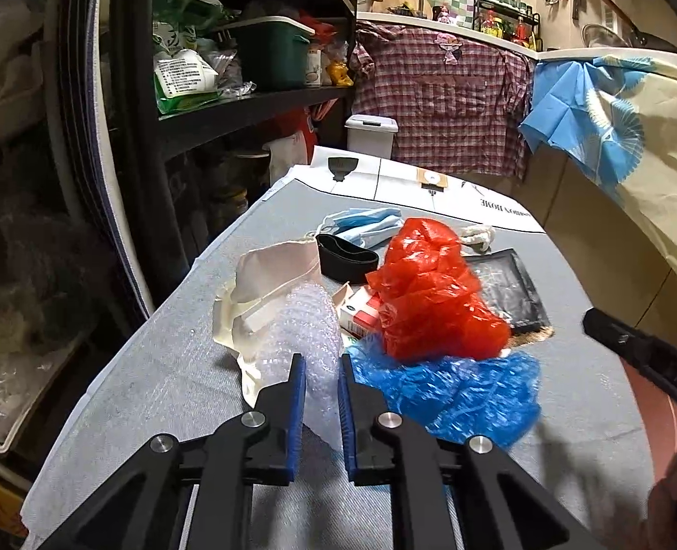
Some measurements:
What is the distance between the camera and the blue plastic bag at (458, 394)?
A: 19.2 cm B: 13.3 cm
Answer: B
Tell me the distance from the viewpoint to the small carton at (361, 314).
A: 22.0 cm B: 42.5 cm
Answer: A
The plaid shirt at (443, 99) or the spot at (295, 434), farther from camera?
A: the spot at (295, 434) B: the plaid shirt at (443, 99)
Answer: B
